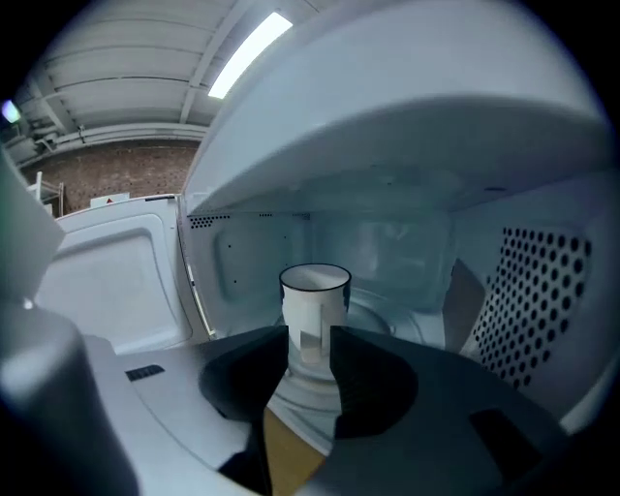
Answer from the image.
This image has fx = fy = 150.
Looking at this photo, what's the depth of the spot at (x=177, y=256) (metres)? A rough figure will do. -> The spot at (x=177, y=256) sits about 0.18 m away.
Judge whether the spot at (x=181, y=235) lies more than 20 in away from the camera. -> Nope
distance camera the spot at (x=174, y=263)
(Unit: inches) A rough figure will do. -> It's about 7 in away.
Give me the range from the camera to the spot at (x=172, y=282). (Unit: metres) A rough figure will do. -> It's about 0.17 m away.
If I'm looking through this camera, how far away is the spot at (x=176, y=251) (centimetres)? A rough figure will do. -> Close to 17 cm.
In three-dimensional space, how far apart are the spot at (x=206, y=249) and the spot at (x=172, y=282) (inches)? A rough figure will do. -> 3 in
